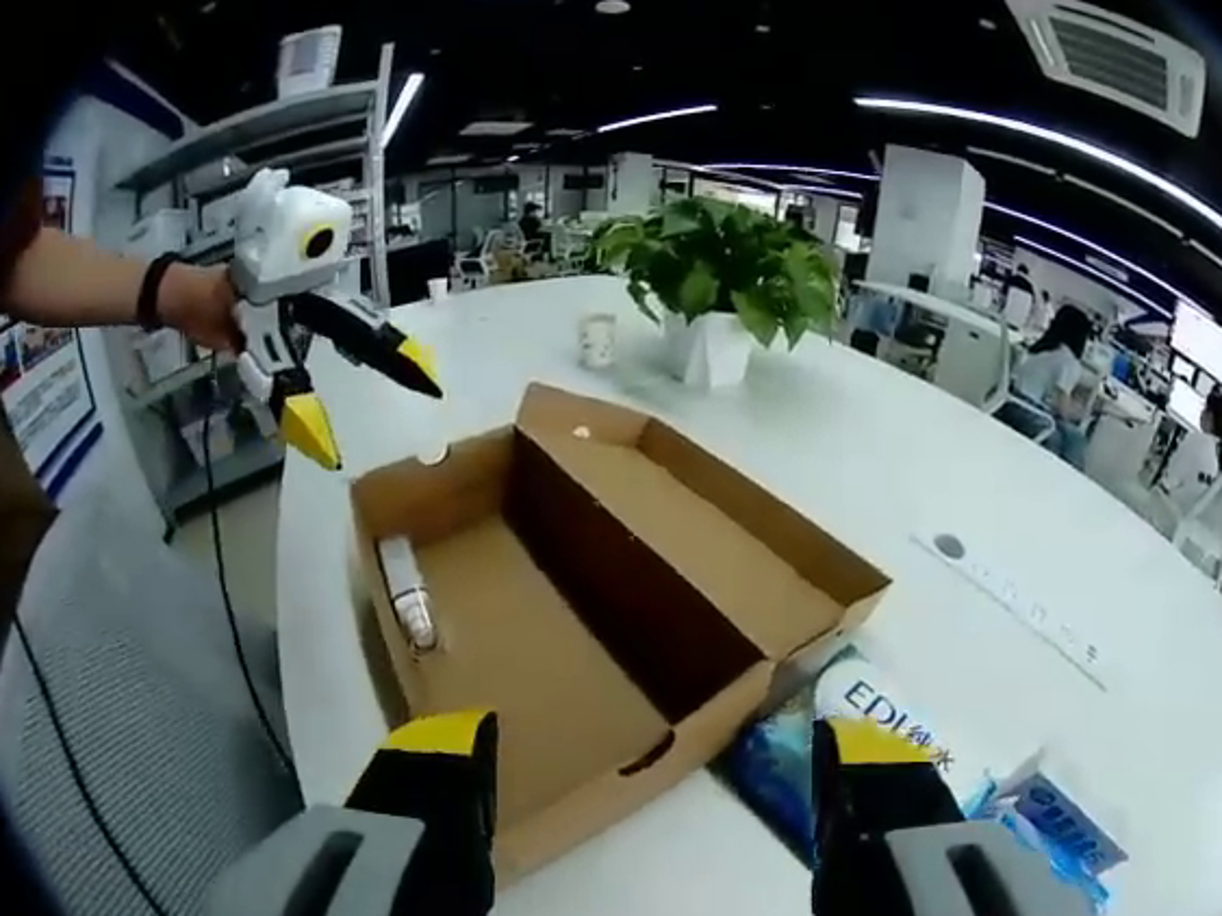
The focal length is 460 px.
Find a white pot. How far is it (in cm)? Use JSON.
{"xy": [708, 348], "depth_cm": 65.9}
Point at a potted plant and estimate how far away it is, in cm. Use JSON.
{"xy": [736, 276], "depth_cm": 57.0}
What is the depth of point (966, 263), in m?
3.815
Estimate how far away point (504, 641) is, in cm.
29.8
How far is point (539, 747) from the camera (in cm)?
23.6
